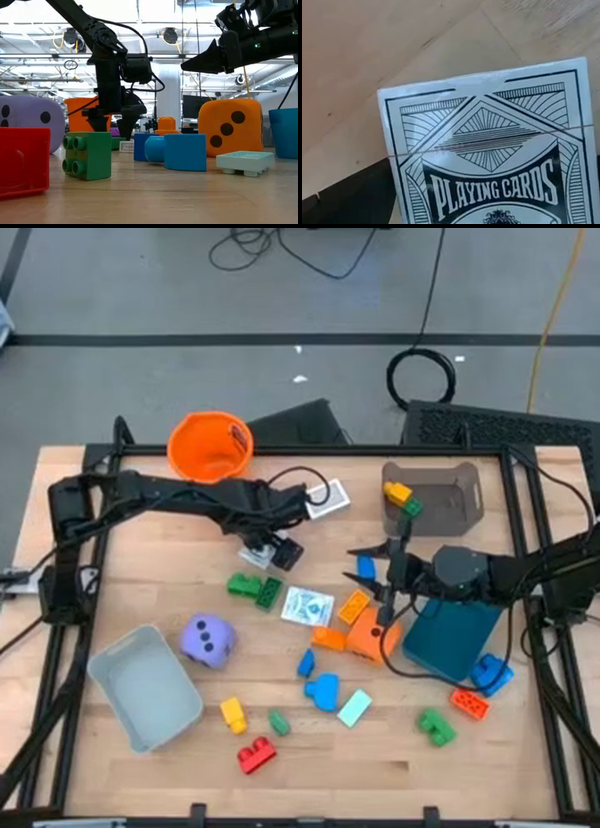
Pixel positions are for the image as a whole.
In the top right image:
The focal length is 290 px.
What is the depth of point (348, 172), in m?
0.112
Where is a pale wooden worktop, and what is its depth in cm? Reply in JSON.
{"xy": [315, 58], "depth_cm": 10.7}
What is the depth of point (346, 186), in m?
0.079
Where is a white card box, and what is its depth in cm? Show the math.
Location: (495, 174)
Endpoints: (395, 186), (595, 165)
Span in pixels = sqrt((595 - 395)^2 + (186 - 165)^2) = 201 px
Actual span: about 6.2 cm
Depth = focal length * actual span / span in pixels = 290 * 6.2 / 201 = 8.9 cm
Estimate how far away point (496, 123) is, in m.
0.087
